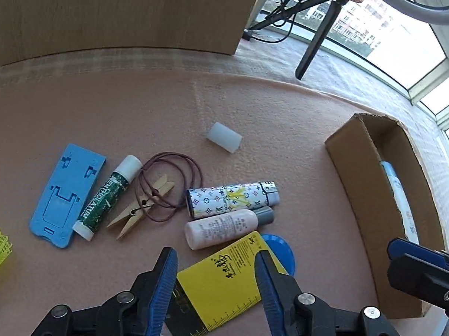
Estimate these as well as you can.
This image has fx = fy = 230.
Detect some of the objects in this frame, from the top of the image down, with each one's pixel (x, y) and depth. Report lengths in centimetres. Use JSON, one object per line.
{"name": "white plastic cap", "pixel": [221, 135], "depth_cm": 20.3}
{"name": "cardboard box", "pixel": [356, 150], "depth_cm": 22.2}
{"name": "white plastic cap", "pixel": [130, 166], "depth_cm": 16.0}
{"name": "brown hair tie", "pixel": [142, 186], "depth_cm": 16.0}
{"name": "patterned lighter", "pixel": [202, 203], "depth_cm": 17.2}
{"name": "wooden clothespin", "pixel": [133, 212], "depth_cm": 15.4}
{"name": "green lip balm tube", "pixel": [88, 221], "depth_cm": 13.6}
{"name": "white plastic cap", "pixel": [78, 227], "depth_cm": 13.2}
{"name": "pink cosmetic bottle", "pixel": [201, 233], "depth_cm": 15.5}
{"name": "blue round cap", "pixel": [281, 249], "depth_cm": 17.8}

